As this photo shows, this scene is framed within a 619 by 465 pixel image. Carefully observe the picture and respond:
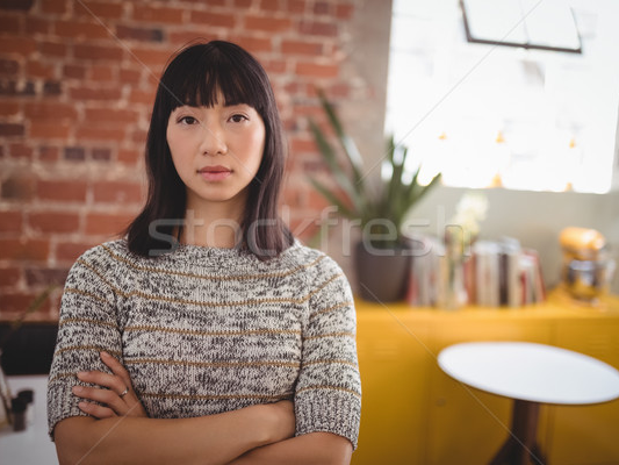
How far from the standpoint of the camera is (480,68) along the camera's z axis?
2.61 meters

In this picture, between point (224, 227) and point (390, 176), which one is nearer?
point (224, 227)

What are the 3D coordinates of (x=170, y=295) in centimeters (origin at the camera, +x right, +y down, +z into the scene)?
(-29, 13, 101)

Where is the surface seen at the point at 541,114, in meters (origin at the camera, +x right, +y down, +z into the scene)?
(1.31, -0.66, 2.74)

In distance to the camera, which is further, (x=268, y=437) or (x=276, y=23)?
(x=276, y=23)

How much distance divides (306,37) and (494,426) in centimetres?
196

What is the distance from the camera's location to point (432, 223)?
2546mm

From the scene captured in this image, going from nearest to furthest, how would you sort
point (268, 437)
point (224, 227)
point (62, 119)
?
point (268, 437)
point (224, 227)
point (62, 119)

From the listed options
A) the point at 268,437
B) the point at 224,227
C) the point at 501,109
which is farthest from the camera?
the point at 501,109

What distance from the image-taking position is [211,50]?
1016mm

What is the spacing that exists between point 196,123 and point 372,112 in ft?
4.96

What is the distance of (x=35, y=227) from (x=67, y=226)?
0.43 feet

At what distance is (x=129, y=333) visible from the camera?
97 centimetres

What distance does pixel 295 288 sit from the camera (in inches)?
41.6

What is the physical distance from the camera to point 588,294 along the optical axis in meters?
2.36

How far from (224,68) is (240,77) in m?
0.04

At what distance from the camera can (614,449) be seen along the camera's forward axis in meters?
2.30

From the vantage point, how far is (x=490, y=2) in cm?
258

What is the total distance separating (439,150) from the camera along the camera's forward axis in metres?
2.60

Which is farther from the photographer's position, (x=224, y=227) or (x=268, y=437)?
(x=224, y=227)

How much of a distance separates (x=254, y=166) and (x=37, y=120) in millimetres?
1470

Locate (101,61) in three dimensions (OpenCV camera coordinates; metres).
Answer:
(-0.89, -0.73, 2.08)

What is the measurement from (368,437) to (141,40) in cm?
196
